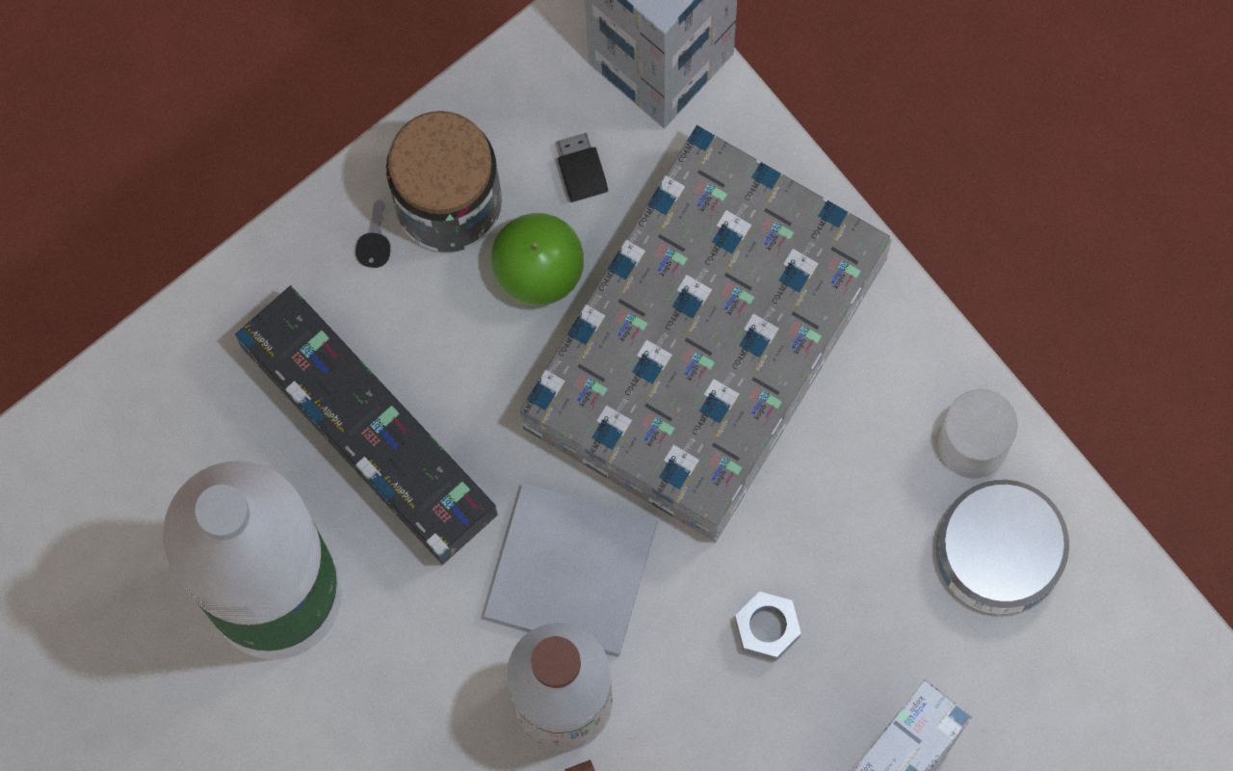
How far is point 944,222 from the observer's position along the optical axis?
11.096 ft

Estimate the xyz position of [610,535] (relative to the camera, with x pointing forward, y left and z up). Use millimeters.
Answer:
(2468, 4, -99)

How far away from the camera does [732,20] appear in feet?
8.086

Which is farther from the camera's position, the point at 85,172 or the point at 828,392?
the point at 85,172

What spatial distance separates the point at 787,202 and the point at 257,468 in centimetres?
42.7

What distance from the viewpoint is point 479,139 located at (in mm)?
2423

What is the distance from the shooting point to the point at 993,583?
2.433m

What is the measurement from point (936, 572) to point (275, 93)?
3.765ft

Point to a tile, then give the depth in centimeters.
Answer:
[570,566], 246.4 centimeters

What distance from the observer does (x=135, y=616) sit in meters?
2.470

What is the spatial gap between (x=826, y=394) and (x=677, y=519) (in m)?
0.130

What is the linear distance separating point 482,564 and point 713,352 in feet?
0.686

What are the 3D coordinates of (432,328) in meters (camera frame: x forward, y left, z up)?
(2.509, 0.123, 0.038)

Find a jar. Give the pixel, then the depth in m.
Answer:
(444,181), 2.417 m

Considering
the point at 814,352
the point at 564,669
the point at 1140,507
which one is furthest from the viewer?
the point at 1140,507

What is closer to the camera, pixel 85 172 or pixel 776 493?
pixel 776 493

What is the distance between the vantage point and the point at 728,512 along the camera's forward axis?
243.7cm

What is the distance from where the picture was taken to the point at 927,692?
228.0 cm

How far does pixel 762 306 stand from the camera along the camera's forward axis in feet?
8.024
